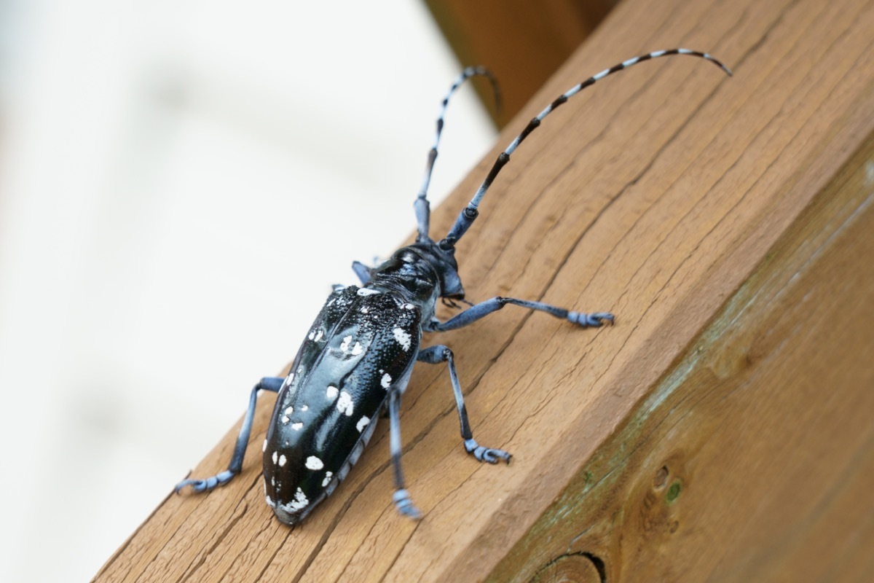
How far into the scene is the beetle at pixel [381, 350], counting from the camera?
106 millimetres.
